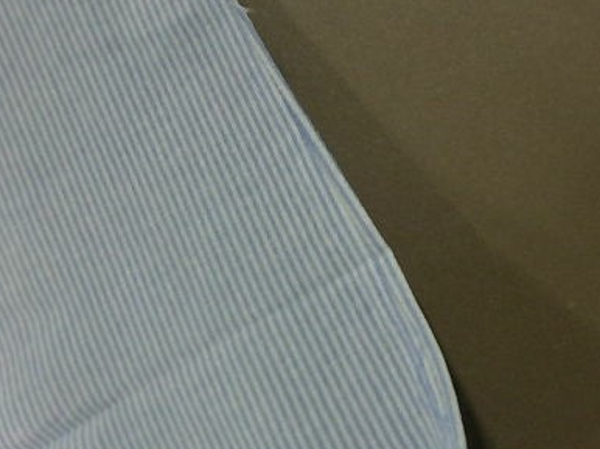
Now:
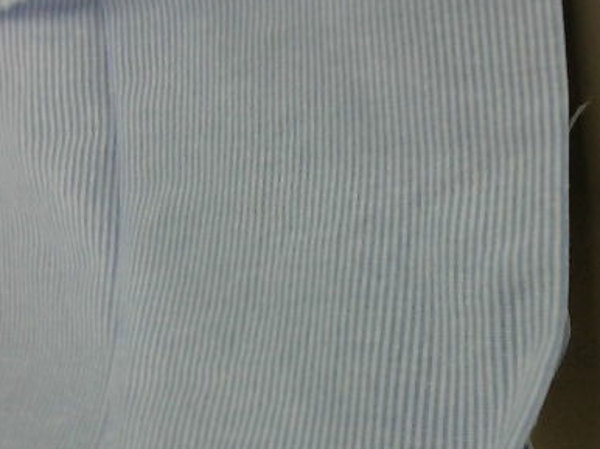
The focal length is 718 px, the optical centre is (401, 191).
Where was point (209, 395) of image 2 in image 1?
out of view
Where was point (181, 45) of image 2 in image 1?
out of view
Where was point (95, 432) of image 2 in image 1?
out of view
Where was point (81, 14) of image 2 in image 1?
out of view
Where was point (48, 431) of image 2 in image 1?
out of view
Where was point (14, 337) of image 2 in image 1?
out of view
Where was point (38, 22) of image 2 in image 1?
out of view
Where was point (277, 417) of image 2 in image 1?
out of view
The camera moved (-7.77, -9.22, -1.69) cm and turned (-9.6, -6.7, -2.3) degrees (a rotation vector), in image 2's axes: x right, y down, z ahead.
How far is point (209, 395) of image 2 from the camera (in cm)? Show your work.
Same point in image 1: out of view, so can't triangulate
Depth by eye ≈ 22.4 cm
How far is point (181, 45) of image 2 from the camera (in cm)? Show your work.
Same point in image 1: out of view, so can't triangulate
Depth by eye ≈ 25.0 cm
